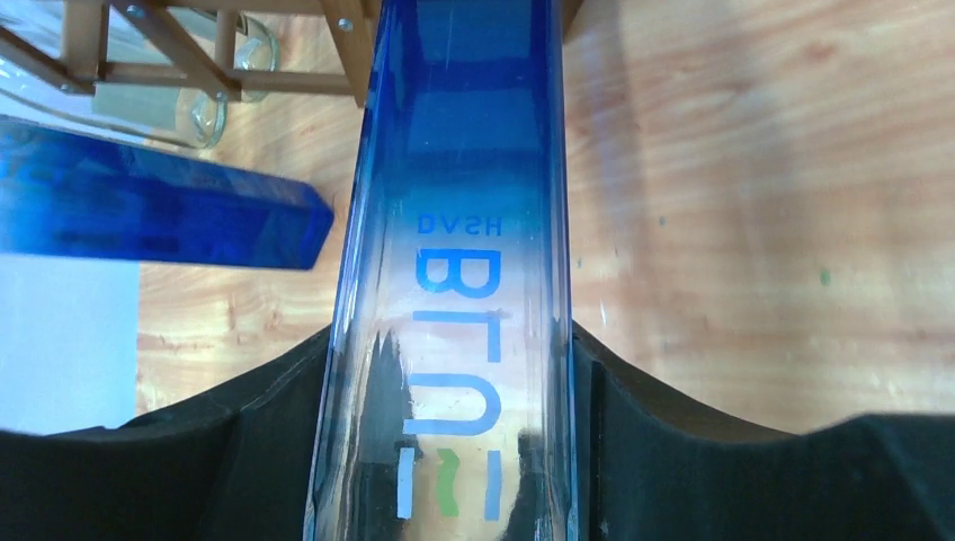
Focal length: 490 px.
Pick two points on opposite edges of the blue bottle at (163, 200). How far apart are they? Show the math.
Physical size ≈ 7.2 cm
Edges: (159, 260), (167, 154)
Size in pixels = sqrt((167 - 159)^2 + (260 - 154)^2) = 106 px
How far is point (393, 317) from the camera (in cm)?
11.3
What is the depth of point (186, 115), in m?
0.556
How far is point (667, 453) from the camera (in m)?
0.064
